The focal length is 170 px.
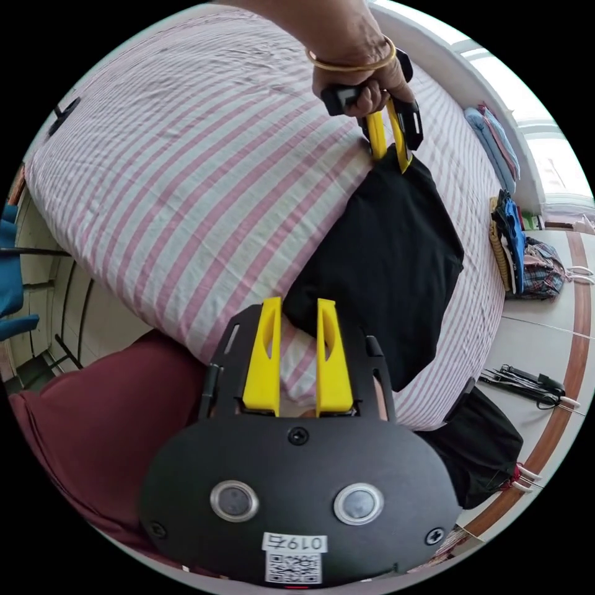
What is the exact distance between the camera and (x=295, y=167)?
198 millimetres

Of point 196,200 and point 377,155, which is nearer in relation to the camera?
point 196,200

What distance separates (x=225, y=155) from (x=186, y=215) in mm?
99

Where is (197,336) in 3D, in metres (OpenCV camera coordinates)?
(-0.123, 0.041, 0.185)

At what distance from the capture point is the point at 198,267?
0.175m

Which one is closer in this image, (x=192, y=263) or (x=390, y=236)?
(x=192, y=263)

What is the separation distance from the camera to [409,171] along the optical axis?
22.5 cm

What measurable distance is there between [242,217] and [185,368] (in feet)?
0.724

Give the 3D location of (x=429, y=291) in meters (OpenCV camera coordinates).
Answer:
(0.228, -0.018, 0.255)

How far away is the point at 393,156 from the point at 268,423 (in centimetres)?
37.3

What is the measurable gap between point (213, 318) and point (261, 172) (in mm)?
193

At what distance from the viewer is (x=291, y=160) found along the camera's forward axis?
0.195 meters

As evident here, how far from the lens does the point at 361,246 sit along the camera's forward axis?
216 mm

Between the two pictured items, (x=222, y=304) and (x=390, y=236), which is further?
(x=390, y=236)

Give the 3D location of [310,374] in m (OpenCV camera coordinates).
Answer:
(0.015, 0.098, 0.223)

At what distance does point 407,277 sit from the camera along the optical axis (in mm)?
246

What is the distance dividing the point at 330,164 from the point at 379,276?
0.183m

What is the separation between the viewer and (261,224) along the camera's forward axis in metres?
0.193

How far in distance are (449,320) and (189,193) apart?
0.560m

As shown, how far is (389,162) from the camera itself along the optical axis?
212 millimetres

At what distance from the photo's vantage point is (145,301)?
16.4 cm
